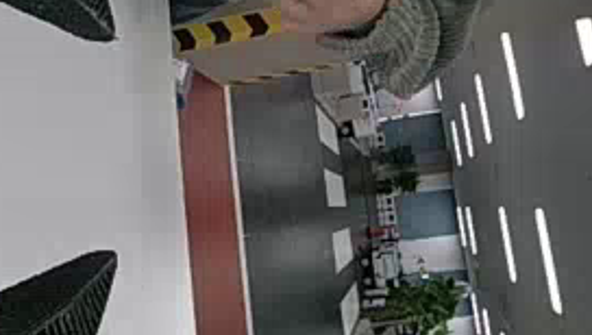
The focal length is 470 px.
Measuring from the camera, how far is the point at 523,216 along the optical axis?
267.40 inches

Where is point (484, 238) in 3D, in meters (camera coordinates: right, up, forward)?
(3.567, -1.335, 9.008)

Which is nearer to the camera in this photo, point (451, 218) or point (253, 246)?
point (253, 246)

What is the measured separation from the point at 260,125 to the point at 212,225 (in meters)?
1.451

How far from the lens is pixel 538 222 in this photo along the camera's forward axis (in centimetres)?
587.4

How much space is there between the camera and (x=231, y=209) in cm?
308.1

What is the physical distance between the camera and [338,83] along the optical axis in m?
7.421

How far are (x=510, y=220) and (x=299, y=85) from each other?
433.7 cm

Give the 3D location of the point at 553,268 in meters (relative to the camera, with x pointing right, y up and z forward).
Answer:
(3.076, -1.205, 5.667)

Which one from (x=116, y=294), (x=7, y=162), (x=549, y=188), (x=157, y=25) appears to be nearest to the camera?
(x=7, y=162)

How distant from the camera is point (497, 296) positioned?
928.7 centimetres

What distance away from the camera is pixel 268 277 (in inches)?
143.39

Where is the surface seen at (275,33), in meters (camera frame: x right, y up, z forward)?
(-0.103, 0.666, 2.317)

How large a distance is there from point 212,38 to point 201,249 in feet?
3.636

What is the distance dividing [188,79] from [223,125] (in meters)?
0.901

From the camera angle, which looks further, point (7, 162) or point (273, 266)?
point (273, 266)

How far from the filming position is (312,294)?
496.3 cm

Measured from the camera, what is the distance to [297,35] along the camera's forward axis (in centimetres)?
236.3

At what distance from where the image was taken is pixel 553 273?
568.2 cm

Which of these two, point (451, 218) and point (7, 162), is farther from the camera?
point (451, 218)

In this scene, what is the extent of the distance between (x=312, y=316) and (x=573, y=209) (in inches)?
111.79

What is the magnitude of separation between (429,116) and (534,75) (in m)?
4.542

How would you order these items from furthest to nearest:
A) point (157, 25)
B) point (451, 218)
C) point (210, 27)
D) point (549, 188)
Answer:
point (451, 218)
point (549, 188)
point (210, 27)
point (157, 25)
